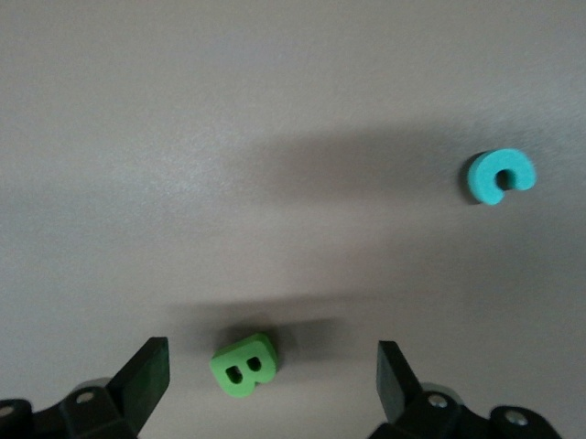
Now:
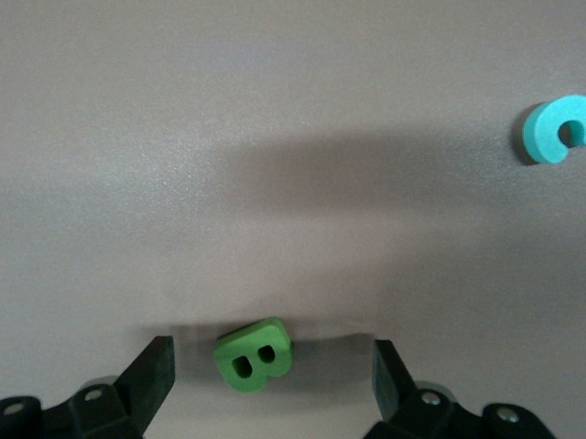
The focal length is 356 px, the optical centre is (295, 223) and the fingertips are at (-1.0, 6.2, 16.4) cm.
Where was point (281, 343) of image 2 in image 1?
[266, 355]
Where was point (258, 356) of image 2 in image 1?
[248, 365]
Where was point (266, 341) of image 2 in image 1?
[254, 353]
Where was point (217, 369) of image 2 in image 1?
[212, 374]
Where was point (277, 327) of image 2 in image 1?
[264, 343]
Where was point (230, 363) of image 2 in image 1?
[223, 371]
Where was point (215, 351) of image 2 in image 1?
[211, 360]
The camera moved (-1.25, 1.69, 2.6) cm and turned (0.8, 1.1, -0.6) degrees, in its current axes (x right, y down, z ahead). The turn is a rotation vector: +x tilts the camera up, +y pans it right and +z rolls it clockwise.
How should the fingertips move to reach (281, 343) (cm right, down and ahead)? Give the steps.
Match in image 1: (266, 355)
Lens distortion: small
With the camera's turn undone = (266, 355) rotated by (-0.8, -1.1, 0.6) degrees = (258, 361)
Shift in x = 258 - 281 = -23 px
Pixels from centre = 258 - 295 = -37 px
Depth = (focal length × move right - pixels from centre × move ahead) / shift = (356 × (-1.25) - (-37) × 2.6) / (-23) = (-445 - (-96.2)) / (-23) = -348.8 / (-23) = 15.2 cm
Right of the camera = (x - centre x) × depth / focal length = (281 - 295) × 15.2 / 356 = -0.6 cm
Down from the camera = (y - centre y) × depth / focal length = (343 - 223) × 15.2 / 356 = 5.1 cm
Offset = (right, down, depth) - fingertips = (-0.6, 5.1, 15.2) - (-1.0, 6.2, 16.4) = (0.4, -1.1, -1.2) cm
Between the fingers? maybe
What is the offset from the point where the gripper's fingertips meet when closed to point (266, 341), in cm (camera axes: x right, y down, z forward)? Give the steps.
Match in image 1: (254, 353)
Lens distortion: small
With the camera's turn undone = (254, 353) rotated by (-0.8, -1.1, 0.6) degrees = (245, 359)
Shift in x = 245 - 266 = -21 px
Pixels from centre = 245 - 295 = -50 px
Depth = (focal length × move right - pixels from centre × move ahead) / shift = (356 × (-1.25) - (-50) × 2.6) / (-21) = (-445 - (-130)) / (-21) = -315 / (-21) = 15.0 cm
Right of the camera = (x - centre x) × depth / focal length = (266 - 295) × 15.0 / 356 = -1.2 cm
Down from the camera = (y - centre y) × depth / focal length = (341 - 223) × 15.0 / 356 = 5.0 cm
Offset = (right, down, depth) - fingertips = (-1.2, 5.0, 15.0) - (-1.0, 6.2, 16.4) = (-0.2, -1.2, -1.4) cm
Between the fingers? maybe
